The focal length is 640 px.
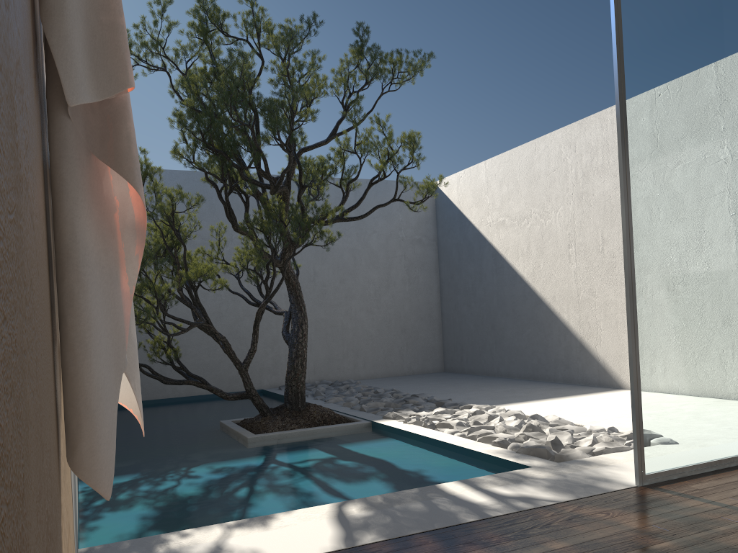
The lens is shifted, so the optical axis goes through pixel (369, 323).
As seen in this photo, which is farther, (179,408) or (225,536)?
(179,408)

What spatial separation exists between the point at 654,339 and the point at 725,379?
20.3 inches

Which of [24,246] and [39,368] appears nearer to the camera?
[24,246]

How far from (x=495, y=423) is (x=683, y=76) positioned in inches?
97.7

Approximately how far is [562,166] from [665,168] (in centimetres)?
406

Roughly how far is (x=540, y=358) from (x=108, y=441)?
6.65 meters

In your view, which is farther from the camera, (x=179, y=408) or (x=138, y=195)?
(x=179, y=408)

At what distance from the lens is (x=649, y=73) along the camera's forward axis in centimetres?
293

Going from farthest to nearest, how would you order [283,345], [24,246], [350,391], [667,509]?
[283,345] > [350,391] > [667,509] > [24,246]

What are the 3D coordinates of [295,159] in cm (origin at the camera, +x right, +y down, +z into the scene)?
(-55, -122, 475)

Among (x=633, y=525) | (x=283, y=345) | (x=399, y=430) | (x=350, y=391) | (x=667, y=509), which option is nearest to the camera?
(x=633, y=525)

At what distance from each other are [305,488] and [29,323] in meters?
2.86

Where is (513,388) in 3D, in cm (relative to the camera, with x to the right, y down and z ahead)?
(154, 70, 677)

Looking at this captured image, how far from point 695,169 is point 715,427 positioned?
124 cm

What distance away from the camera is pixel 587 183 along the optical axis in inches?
257

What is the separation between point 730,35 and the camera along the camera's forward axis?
316 centimetres

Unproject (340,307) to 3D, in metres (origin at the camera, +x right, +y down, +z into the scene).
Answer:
(-0.38, -0.21, 8.59)

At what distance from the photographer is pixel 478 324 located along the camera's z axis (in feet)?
27.6

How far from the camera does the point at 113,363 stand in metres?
1.19

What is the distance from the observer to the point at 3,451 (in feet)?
1.11

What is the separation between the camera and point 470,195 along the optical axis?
8.42 m

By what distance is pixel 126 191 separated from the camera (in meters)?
1.27

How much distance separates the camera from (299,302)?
531cm
